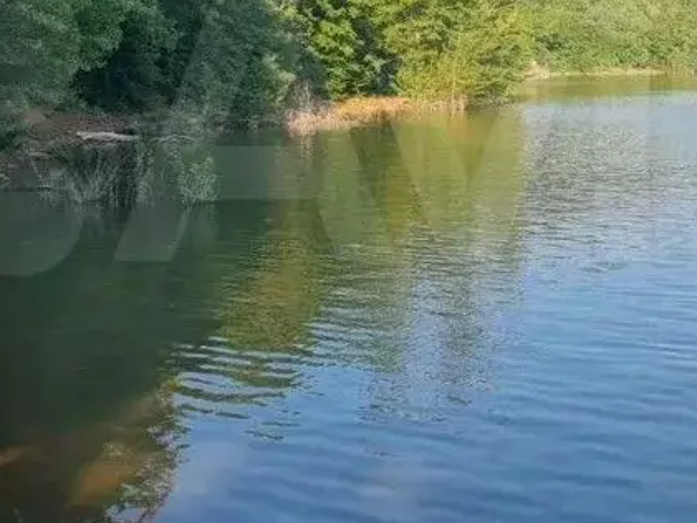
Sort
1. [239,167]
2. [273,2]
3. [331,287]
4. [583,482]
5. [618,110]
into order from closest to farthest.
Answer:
1. [583,482]
2. [331,287]
3. [239,167]
4. [273,2]
5. [618,110]

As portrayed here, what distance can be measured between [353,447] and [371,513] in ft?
5.12

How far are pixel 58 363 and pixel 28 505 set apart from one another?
4341 mm

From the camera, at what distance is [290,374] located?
13.3 metres

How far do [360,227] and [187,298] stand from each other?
24.6ft

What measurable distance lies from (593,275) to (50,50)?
13742 millimetres

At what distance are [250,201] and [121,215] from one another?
362 cm

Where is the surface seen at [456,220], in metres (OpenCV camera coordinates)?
(2.42, -0.94, 24.87)

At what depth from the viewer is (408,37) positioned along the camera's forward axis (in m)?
65.9

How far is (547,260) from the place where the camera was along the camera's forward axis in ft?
65.8

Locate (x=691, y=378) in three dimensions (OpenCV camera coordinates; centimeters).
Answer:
(392, 131, 1281)

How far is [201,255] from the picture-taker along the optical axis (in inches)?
820

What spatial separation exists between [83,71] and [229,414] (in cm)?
2997

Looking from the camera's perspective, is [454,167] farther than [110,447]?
Yes

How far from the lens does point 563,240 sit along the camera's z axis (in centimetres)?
2195

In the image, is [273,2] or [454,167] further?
[273,2]

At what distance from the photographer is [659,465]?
1022cm

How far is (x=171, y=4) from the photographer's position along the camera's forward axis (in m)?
43.8

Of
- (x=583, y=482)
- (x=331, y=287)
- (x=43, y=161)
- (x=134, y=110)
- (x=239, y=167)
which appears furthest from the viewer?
(x=134, y=110)

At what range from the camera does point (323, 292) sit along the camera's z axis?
17.8 metres

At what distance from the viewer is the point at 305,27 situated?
56.3m

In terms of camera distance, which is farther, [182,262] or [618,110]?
[618,110]

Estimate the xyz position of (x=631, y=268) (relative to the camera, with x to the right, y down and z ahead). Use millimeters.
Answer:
(4869, 108, 19069)
